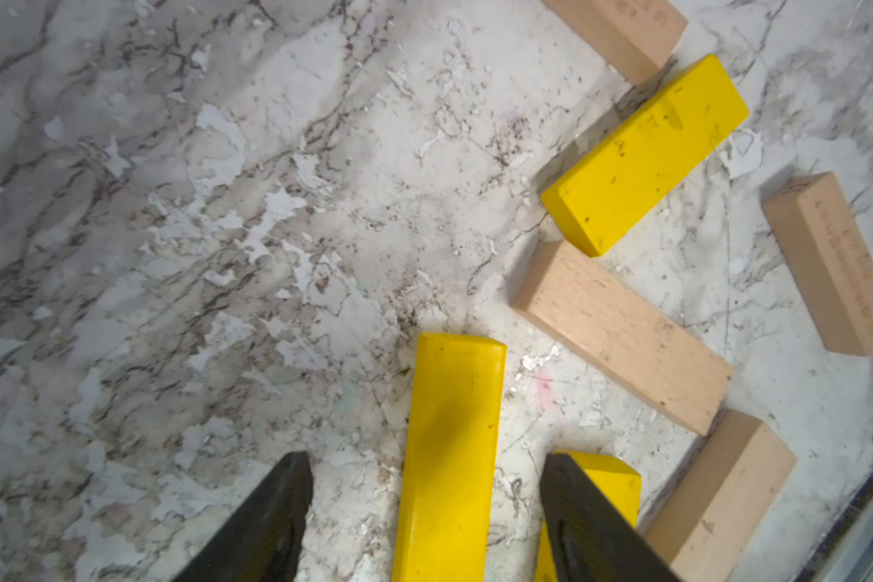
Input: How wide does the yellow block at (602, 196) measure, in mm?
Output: 31
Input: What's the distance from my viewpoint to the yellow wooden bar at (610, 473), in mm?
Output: 135
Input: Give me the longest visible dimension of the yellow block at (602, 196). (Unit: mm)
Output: 91
